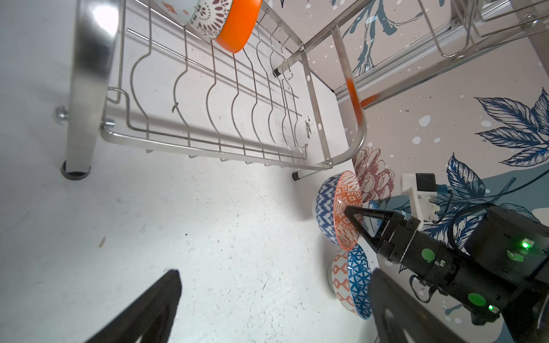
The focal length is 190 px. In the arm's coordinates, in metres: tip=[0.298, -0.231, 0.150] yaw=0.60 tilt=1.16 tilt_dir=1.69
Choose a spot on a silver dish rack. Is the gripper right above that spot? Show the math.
Silver dish rack: at (262, 130)
Going straight down, the gripper lands at: (159, 278)
Offset right in the image: about 0.113 m
Offset up in the image: about 0.215 m
Image right, in the arm's axes = (cos(yaw), sin(yaw)) = (cos(0.60), sin(0.60)) = (0.825, 0.565)
Image up, in the arm's axes = (-sin(yaw), cos(yaw)) = (-0.565, 0.825)
Move = offset right * image right + offset up * image up = 0.113 * (0.825, 0.565) + 0.215 * (-0.565, 0.825) = (-0.028, 0.241) m
New position = tip + move = (0.298, -0.231) + (-0.028, 0.241) = (0.270, 0.010) m
Length of the move = sqrt((-0.028)^2 + 0.241^2) = 0.243 m
Lined up (within 0.02 m)? 0.243 >= 0.02, so no
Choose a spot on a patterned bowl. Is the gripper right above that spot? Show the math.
Patterned bowl: at (332, 198)
Going straight down, the gripper lands at: (159, 278)
Offset right in the image: about 0.191 m
Offset up in the image: about 0.099 m
Image right, in the arm's axes = (cos(yaw), sin(yaw)) = (cos(0.60), sin(0.60)) = (0.825, 0.565)
Image up, in the arm's axes = (-sin(yaw), cos(yaw)) = (-0.565, 0.825)
Move = offset right * image right + offset up * image up = 0.191 * (0.825, 0.565) + 0.099 * (-0.565, 0.825) = (0.102, 0.190) m
New position = tip + move = (0.298, -0.231) + (0.102, 0.190) = (0.400, -0.041) m
Length of the move = sqrt(0.102^2 + 0.190^2) = 0.216 m
Lined up (within 0.02 m)? 0.216 >= 0.02, so no
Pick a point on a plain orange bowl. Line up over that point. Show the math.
Plain orange bowl: at (233, 37)
Going straight down, the gripper lands at: (159, 278)
Offset right in the image: about -0.014 m, ignoring height (the point only appears right of the landing spot because of the viewpoint)
Offset up in the image: about 0.219 m
Image right, in the arm's axes = (cos(yaw), sin(yaw)) = (cos(0.60), sin(0.60)) = (0.825, 0.565)
Image up, in the arm's axes = (-sin(yaw), cos(yaw)) = (-0.565, 0.825)
Move = offset right * image right + offset up * image up = -0.014 * (0.825, 0.565) + 0.219 * (-0.565, 0.825) = (-0.135, 0.173) m
New position = tip + move = (0.298, -0.231) + (-0.135, 0.173) = (0.163, -0.058) m
Length of the move = sqrt((-0.135)^2 + 0.173^2) = 0.219 m
Lined up before the move (within 0.02 m)? 0.219 >= 0.02, so no
